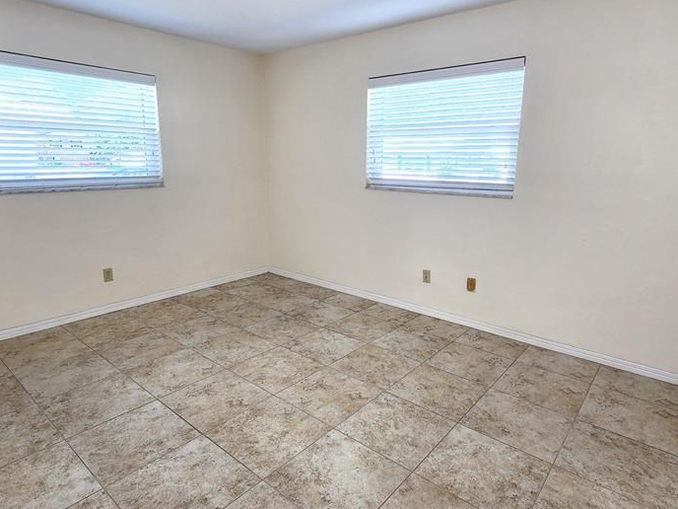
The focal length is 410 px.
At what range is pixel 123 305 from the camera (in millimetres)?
3656

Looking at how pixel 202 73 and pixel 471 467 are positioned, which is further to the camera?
pixel 202 73

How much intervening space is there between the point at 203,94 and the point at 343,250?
80.0 inches

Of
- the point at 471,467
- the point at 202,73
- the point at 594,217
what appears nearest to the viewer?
the point at 471,467

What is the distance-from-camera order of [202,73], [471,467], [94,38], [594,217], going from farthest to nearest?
[202,73] > [94,38] > [594,217] > [471,467]

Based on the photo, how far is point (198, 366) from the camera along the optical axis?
8.83 ft

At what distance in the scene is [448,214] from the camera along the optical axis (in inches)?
130

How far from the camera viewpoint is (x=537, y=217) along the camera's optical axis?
2874 millimetres

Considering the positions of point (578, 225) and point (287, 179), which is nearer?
point (578, 225)

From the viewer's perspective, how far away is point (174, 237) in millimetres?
3941

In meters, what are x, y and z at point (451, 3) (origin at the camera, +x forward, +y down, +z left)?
(2.79, -1.72, -0.77)

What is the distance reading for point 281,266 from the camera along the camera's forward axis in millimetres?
4807

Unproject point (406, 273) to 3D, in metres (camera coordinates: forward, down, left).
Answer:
(3.66, 0.17, -0.60)

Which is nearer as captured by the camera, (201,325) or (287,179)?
(201,325)

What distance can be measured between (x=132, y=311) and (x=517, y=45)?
3.69 metres

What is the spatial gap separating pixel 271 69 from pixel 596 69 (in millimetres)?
3076

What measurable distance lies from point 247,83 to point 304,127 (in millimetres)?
798

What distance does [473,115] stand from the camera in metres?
3.04

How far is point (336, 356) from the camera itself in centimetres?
284

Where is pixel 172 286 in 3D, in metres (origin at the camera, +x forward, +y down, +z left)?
(4.00, 0.31, 1.62)

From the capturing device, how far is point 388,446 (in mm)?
1966

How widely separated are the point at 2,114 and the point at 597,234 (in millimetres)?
4100

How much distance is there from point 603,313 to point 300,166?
2.99 m
